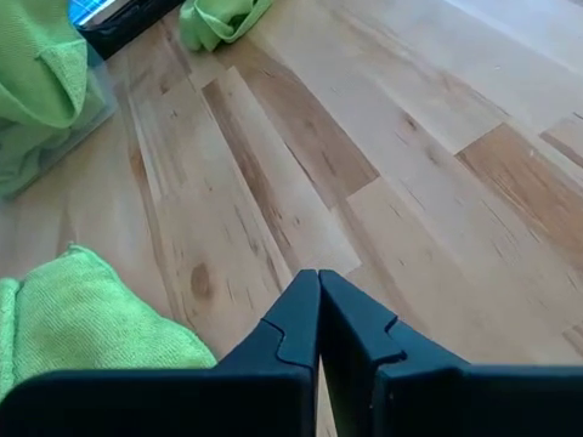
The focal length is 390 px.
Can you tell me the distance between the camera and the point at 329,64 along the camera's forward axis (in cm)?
35.5

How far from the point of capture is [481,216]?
232 millimetres

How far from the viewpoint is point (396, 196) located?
0.26 meters

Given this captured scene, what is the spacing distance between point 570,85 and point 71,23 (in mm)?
452

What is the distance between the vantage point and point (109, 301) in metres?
0.28

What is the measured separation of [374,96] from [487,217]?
136 millimetres

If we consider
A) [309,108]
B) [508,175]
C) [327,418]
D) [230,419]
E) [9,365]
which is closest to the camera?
[230,419]

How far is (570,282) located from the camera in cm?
19.7

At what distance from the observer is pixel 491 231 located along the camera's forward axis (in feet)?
0.74

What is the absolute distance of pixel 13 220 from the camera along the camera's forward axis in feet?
1.51

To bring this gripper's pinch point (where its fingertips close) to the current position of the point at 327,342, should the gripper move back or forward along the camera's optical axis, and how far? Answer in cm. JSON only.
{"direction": "back", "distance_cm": 2.0}

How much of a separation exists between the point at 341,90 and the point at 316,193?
102mm

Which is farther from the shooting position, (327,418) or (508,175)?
(508,175)

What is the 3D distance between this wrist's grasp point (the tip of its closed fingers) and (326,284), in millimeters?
16

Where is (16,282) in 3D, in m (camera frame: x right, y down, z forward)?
(-0.227, 0.053, 0.318)

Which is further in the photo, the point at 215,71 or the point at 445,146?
the point at 215,71

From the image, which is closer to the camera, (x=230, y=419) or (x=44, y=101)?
(x=230, y=419)

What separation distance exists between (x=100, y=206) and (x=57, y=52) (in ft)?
0.50

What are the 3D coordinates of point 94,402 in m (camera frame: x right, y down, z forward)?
(-0.018, 0.016, 0.035)

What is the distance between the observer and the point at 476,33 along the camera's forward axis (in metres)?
0.30

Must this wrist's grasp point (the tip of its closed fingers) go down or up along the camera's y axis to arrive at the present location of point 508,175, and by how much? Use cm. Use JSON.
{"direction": "up", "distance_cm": 4.5}

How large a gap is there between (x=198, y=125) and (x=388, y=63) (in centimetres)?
19.0

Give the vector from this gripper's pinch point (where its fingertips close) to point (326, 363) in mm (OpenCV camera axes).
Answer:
(-1, 15, -18)

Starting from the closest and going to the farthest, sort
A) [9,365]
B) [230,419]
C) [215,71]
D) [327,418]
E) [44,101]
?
[230,419]
[327,418]
[9,365]
[44,101]
[215,71]

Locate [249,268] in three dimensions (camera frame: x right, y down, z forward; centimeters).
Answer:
(-3.0, 3.6, 28.2)

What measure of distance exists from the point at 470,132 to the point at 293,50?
205mm

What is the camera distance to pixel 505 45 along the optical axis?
0.933ft
